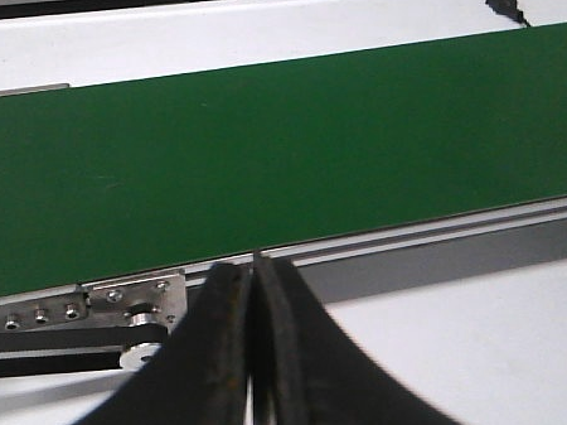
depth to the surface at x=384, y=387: 8 cm.
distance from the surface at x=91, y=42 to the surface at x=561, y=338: 43 cm.
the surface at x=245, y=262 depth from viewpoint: 31 cm.
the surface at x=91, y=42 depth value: 53 cm.
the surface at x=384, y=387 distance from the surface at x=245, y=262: 23 cm.
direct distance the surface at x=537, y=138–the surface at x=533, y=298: 10 cm.
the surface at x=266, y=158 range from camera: 37 cm.
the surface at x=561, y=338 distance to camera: 39 cm.
